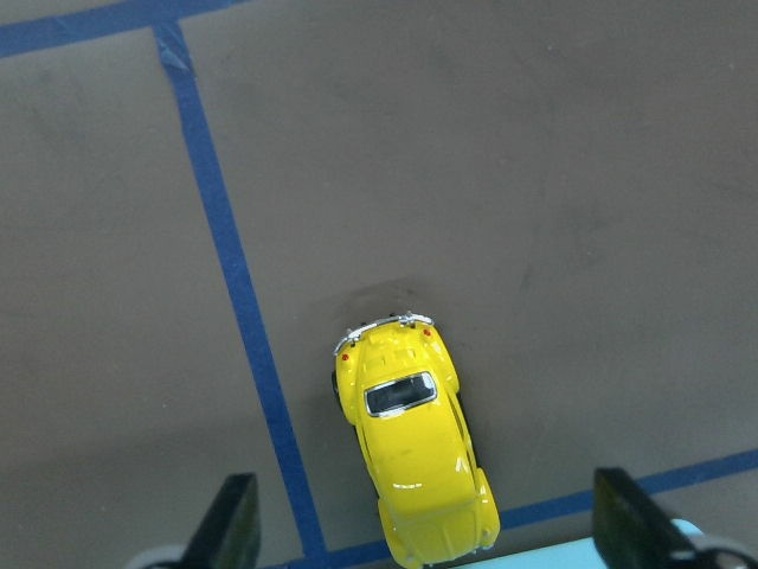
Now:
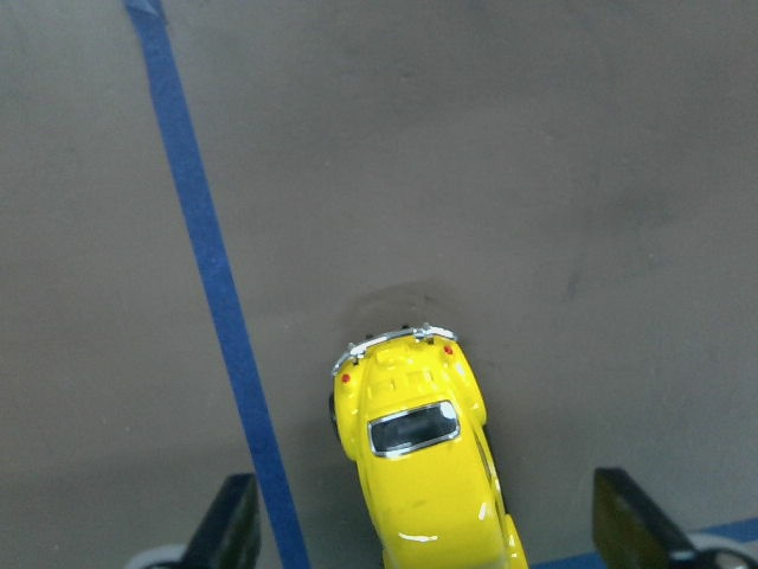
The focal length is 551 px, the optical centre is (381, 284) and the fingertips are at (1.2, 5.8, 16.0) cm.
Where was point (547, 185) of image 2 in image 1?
[503, 198]
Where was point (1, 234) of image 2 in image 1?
[60, 247]
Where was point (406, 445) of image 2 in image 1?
[394, 407]
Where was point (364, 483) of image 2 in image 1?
[362, 438]
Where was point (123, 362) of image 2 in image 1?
[161, 349]
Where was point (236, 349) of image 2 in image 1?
[254, 337]
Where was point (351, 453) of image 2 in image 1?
[350, 418]
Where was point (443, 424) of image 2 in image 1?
[424, 390]
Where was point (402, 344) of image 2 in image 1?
[389, 328]
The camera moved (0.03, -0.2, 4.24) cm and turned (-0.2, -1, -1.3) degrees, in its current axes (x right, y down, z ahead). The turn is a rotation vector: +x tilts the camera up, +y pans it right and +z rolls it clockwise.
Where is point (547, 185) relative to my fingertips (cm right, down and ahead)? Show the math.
In image 1: (503, 198)
Lens distortion: small
Corrected for the turn = (503, 198) rotated by (0.2, 1, 1.3) degrees = (515, 199)
Parallax in x = 515 - 547 = -32 px
Pixels from centre = 515 - 381 = 134 px
Depth = (focal length * move right - pixels from centre * move ahead) / parallax = (551 * 0.03 - 134 * 4.24) / (-32) = (16.53 - 568.16) / (-32) = -551.63 / (-32) = 17.2 cm
Right of the camera = (x - centre x) * depth / focal length = (547 - 381) * 17.2 / 551 = 5.2 cm
Down from the camera = (y - centre y) * depth / focal length = (185 - 284) * 17.2 / 551 = -3.1 cm
Offset = (right, down, depth) - fingertips = (5.2, -3.1, 17.2) - (1.2, 5.8, 16.0) = (4.0, -8.9, 1.2) cm
Between the fingers? no
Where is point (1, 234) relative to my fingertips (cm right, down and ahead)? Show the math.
In image 1: (60, 247)
Lens distortion: small
Corrected for the turn = (60, 247) rotated by (0.2, 1, 1.3) degrees = (74, 238)
Parallax in x = 74 - 1 = 73 px
Pixels from centre = 74 - 381 = -307 px
Depth = (focal length * move right - pixels from centre * move ahead) / parallax = (551 * 0.03 - (-307) * 4.24) / 73 = (16.53 - (-1301.68)) / 73 = 1318.21 / 73 = 18.1 cm
Right of the camera = (x - centre x) * depth / focal length = (1 - 381) * 18.1 / 551 = -12.5 cm
Down from the camera = (y - centre y) * depth / focal length = (234 - 284) * 18.1 / 551 = -1.6 cm
Offset = (right, down, depth) - fingertips = (-12.5, -1.6, 18.1) - (1.2, 5.8, 16.0) = (-13.7, -7.4, 2.1) cm
Between the fingers? no
